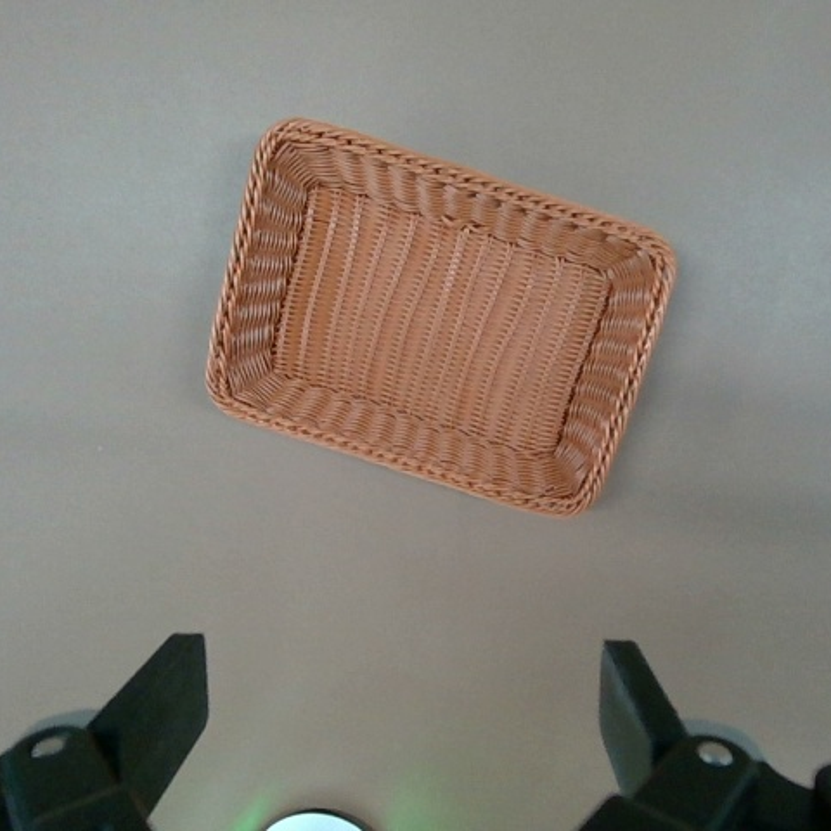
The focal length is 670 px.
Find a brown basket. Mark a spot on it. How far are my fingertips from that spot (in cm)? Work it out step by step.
Where the fingertips would meet: pixel (404, 676), depth ≈ 16.4 cm
Brown basket: pixel (431, 319), depth ≈ 60.2 cm
Forward = object depth - fingertip depth = 60.2 - 16.4 = 43.8 cm
Right of the fingertips ≈ -0.3 cm
Down from the fingertips ≈ -15.5 cm
Straight-line distance = sqrt(forward^2 + right^2 + down^2) = sqrt(43.8^2 + (-0.3)^2 + (-15.5)^2) = 46.5 cm
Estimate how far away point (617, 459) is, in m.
0.624
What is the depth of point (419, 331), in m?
0.604
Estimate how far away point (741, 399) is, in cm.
60.9
